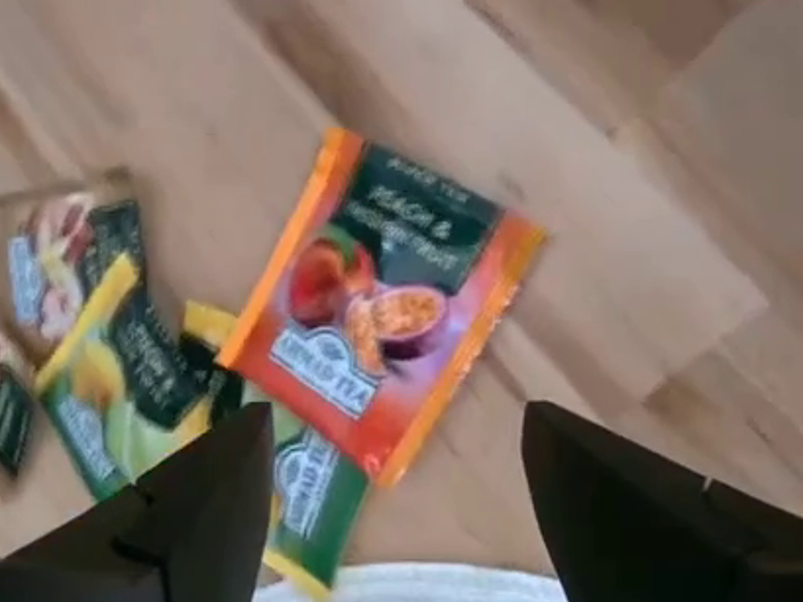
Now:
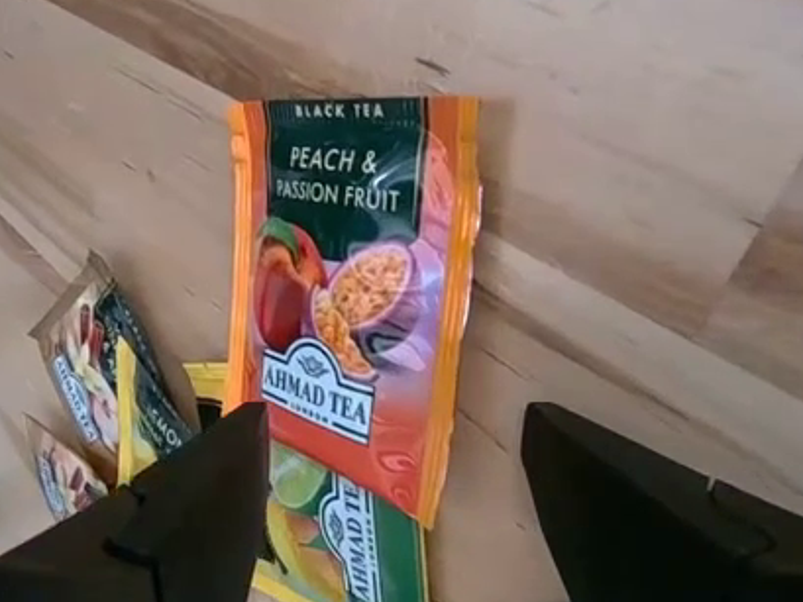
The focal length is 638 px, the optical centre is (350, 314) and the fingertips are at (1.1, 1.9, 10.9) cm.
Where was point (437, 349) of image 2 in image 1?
[441, 374]
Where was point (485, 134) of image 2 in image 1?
[534, 252]
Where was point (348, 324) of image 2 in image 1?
[377, 332]
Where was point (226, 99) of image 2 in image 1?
[329, 117]
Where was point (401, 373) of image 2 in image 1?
[407, 380]
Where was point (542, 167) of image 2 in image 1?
[559, 288]
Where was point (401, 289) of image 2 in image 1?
[430, 324]
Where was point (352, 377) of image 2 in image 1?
[363, 370]
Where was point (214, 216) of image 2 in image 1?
[271, 196]
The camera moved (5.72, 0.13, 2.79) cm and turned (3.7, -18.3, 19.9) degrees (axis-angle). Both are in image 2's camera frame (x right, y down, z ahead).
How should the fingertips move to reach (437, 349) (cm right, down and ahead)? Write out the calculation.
Same point in image 1: (441, 374)
Lens distortion: small
Corrected for the turn = (441, 374) rotated by (-3.7, 18.3, -19.9) degrees = (689, 347)
Parallax in x = 689 − 437 = 252 px
Pixels from centre = 689 − 350 = 339 px
Depth = (focal length × move right − pixels from centre × move ahead) / parallax = (638 × 5.72 − 339 × 2.79) / 252 = (3649.36 − 945.81) / 252 = 2703.55 / 252 = 10.7 cm
Right of the camera = (x − centre x) × depth / focal length = (437 − 350) × 10.7 / 638 = 1.5 cm
Down from the camera = (y − centre y) × depth / focal length = (349 − 314) × 10.7 / 638 = 0.6 cm
From the fingertips = (right, down, depth) − fingertips = (1.5, 0.6, 10.7) − (1.1, 1.9, 10.9) = (0.4, -1.3, -0.2) cm
Would closing now pinch that exact spot? maybe
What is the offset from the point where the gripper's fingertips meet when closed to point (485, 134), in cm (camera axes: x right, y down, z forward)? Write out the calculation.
Same point in image 1: (534, 252)
Lens distortion: small
Corrected for the turn = (534, 252) rotated by (-3.7, 18.3, -19.9) degrees = (747, 180)
Parallax in x = 747 − 485 = 262 px
Pixels from centre = 747 − 350 = 397 px
Depth = (focal length × move right − pixels from centre × move ahead) / parallax = (638 × 5.72 − 397 × 2.79) / 262 = (3649.36 − 1107.63) / 262 = 2541.73 / 262 = 9.7 cm
Right of the camera = (x − centre x) × depth / focal length = (485 − 350) × 9.7 / 638 = 2.1 cm
Down from the camera = (y − centre y) × depth / focal length = (134 − 314) × 9.7 / 638 = -2.7 cm
From the fingertips = (right, down, depth) − fingertips = (2.1, -2.7, 9.7) − (1.1, 1.9, 10.9) = (1.0, -4.6, -1.2) cm
Would closing now pinch that exact spot? no
